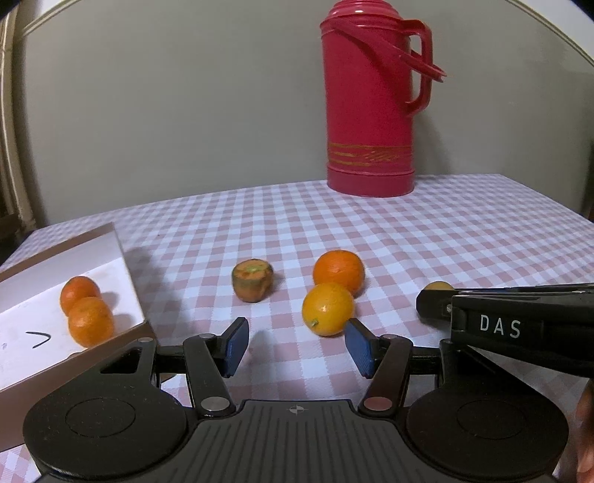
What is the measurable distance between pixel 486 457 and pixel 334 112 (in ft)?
1.42

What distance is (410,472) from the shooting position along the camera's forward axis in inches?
1.47

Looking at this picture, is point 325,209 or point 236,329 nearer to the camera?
point 236,329

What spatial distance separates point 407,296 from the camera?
7.93 inches

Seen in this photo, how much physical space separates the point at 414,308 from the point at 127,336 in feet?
0.61

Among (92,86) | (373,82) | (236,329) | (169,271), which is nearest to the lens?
(236,329)

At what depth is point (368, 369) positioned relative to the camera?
0.340 feet

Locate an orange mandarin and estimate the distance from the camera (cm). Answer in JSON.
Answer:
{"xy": [338, 272], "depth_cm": 19.1}

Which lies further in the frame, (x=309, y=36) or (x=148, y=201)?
(x=148, y=201)

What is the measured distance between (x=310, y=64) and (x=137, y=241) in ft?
1.37

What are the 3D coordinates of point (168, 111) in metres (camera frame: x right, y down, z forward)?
(-0.240, -0.271, 0.431)

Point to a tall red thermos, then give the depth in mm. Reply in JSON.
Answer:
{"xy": [369, 100], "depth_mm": 338}

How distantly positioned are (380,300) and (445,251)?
0.362 feet

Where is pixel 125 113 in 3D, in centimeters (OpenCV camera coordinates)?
(-33.5, -27.9, 41.4)

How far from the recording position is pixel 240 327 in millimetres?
133

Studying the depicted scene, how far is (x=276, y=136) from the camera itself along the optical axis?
48.2 cm

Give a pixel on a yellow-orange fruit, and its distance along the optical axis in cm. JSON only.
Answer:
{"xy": [327, 308], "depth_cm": 16.3}

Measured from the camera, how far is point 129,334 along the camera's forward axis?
121 mm

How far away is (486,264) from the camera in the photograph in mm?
228

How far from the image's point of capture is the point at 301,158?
50.7 centimetres

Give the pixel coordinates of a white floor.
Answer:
(127,291)
